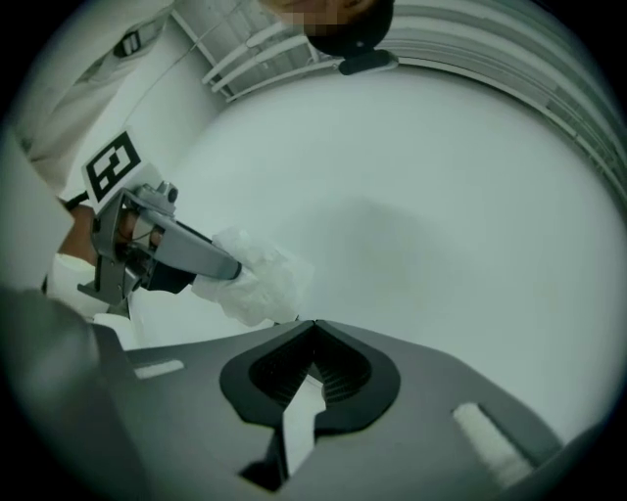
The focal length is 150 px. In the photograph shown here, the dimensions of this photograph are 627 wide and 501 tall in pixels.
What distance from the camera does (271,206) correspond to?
14.95 inches

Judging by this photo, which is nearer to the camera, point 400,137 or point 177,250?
point 177,250

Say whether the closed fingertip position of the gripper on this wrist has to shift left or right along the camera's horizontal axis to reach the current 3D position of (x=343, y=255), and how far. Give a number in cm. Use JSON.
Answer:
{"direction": "right", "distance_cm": 6.1}

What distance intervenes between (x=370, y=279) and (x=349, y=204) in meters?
0.165

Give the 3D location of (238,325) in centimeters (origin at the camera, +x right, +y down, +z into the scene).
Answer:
(-18.2, 18.3, 30.6)

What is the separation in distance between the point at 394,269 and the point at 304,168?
345 mm

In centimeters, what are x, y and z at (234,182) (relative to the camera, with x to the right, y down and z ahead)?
(-30.4, -24.9, 49.1)

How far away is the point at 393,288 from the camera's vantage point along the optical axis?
23.9cm

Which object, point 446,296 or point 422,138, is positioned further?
point 422,138

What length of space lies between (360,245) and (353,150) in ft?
0.903

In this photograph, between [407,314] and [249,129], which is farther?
[249,129]

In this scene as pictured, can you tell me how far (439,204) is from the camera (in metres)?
0.247

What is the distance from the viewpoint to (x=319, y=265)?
0.294 meters

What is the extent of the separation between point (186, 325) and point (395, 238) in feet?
2.102

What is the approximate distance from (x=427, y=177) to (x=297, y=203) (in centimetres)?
31.6

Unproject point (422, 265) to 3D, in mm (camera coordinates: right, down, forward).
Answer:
(192, 31, 231)

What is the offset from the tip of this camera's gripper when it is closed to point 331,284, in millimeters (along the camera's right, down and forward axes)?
(38, 15, 170)

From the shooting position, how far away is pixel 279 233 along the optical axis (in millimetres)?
347

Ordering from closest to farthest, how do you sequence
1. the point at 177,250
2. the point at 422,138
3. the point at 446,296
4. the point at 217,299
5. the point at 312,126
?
1. the point at 177,250
2. the point at 217,299
3. the point at 446,296
4. the point at 422,138
5. the point at 312,126

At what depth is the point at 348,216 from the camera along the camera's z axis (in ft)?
0.997

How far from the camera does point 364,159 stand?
1.102ft

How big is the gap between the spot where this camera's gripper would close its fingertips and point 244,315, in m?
0.095

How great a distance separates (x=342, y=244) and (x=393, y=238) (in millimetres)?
99

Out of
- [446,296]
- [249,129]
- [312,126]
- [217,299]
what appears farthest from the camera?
[249,129]

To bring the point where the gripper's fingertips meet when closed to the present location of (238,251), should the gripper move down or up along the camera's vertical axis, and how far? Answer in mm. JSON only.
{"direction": "up", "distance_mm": 49}

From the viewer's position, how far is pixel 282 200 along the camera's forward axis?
0.375 meters

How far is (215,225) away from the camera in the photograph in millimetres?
449
